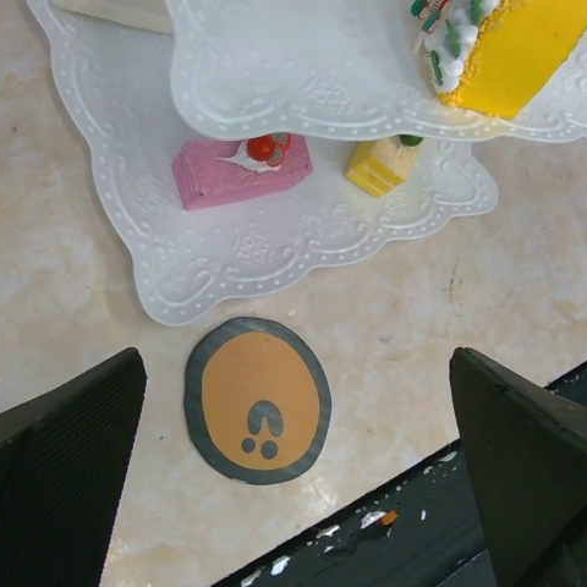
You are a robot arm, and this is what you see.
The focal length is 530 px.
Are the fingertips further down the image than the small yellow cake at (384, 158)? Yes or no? Yes.
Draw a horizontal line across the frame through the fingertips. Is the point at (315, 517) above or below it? In the frame, the point at (315, 517) is below the fingertips.
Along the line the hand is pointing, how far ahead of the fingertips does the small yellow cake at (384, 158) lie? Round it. Looks like 17 cm.
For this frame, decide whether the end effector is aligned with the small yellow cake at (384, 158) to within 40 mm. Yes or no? no
